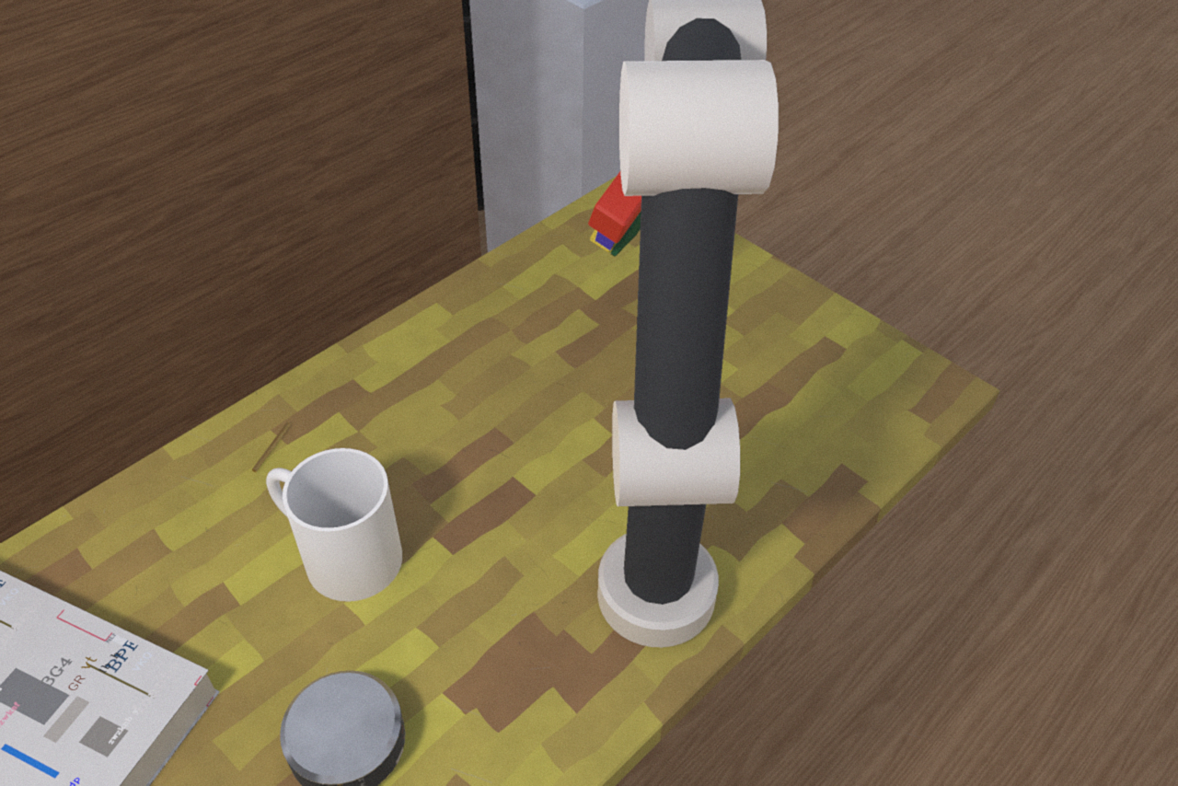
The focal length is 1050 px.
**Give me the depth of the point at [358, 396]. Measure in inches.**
Roughly 39.5 inches.

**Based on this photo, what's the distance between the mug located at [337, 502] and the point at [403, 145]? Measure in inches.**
Roughly 26.6 inches.

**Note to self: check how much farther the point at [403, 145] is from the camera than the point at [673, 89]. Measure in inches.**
Roughly 33.4 inches.

